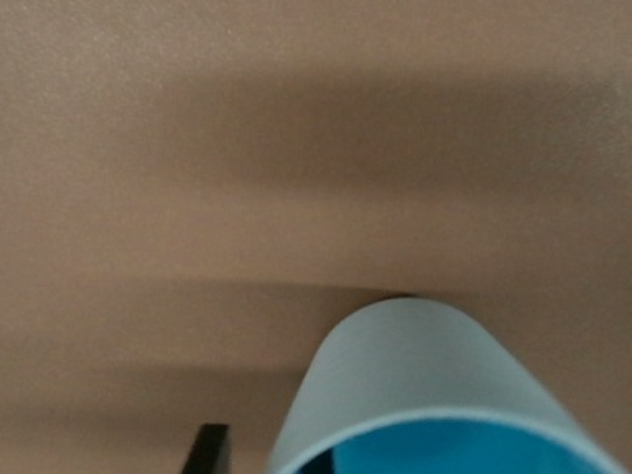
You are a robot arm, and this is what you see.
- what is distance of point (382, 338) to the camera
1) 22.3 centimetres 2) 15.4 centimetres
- 2
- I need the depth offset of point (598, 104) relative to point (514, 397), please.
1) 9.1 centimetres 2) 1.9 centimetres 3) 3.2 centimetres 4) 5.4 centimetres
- 4
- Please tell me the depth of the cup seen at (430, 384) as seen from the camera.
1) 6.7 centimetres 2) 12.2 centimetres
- 2
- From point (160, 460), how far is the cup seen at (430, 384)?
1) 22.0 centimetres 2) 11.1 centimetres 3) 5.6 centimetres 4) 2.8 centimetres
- 2
